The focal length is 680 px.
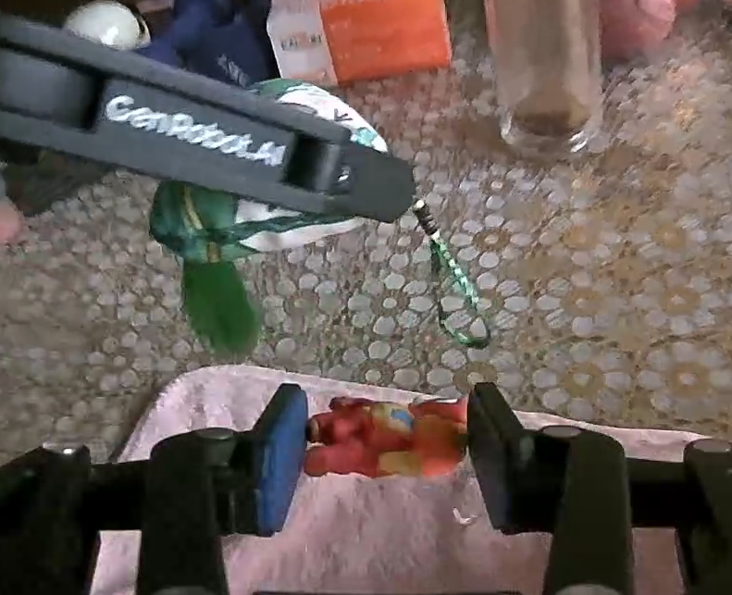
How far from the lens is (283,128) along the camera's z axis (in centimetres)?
11.4

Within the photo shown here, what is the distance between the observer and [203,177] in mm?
109

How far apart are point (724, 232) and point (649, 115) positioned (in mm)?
117

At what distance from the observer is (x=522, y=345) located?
31.7cm

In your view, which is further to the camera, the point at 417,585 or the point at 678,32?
the point at 678,32

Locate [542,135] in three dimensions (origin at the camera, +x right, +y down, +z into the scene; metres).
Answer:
(0.106, -0.096, 0.397)

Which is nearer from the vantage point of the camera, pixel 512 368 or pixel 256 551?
pixel 256 551

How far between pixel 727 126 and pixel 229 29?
14.41 inches

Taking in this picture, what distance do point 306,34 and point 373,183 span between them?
0.380 metres

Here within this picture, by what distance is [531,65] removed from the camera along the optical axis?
0.365m

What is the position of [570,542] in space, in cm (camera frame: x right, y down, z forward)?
(2.1, 2.6, 6.7)

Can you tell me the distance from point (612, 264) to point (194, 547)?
1.013 ft

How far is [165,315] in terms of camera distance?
383mm

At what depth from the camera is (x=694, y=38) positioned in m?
0.462

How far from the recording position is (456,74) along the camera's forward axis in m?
0.489

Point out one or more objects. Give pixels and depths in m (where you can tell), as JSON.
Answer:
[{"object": "green cord", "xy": [458, 293]}, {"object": "pouch", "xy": [309, 231]}, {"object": "pink cloth", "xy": [207, 406], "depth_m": 0.326}]

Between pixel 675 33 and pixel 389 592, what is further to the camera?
pixel 675 33

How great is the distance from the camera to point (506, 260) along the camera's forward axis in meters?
0.356
